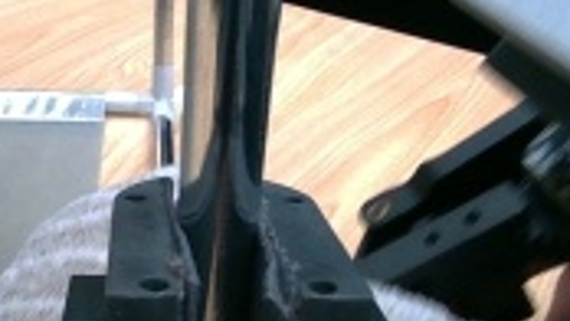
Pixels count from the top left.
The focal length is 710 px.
Which of these two is further from the camera: the point at (450,263), the point at (1,116)?
Answer:
point at (1,116)
Is the point at (1,247) nearer than 20 inches to the camera or not? Reply YES or NO.
Answer:
YES
Is the point at (217,135) further away from the camera than the point at (411,273)? Reply YES or NO.
Answer:
NO
From the camera's point of view, which is nearer: the point at (67,34) or the point at (535,188)?
Answer:
point at (535,188)
How long would a straight line from the point at (450,263) to the point at (67,34) be, in inches? Digits only.
Answer:
13.3
